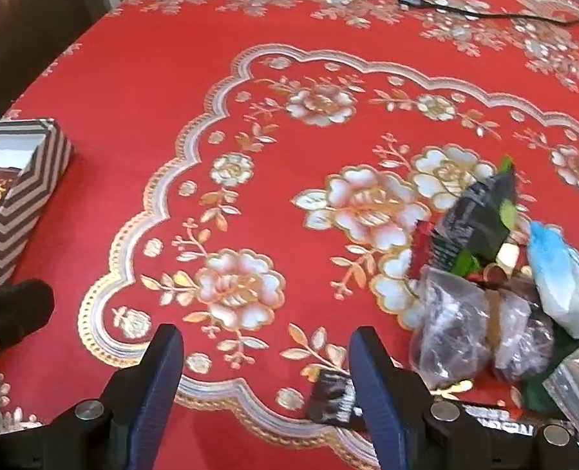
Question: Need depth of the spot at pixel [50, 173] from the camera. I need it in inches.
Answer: 9.7 inches

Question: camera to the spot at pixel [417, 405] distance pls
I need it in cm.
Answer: 8.0 centimeters

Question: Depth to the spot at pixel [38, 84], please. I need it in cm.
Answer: 33.1 centimeters

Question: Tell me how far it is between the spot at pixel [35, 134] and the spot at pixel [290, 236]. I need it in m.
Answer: 0.216 meters

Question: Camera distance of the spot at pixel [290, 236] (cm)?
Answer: 22.1 centimeters

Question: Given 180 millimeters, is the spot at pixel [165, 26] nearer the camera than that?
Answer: No

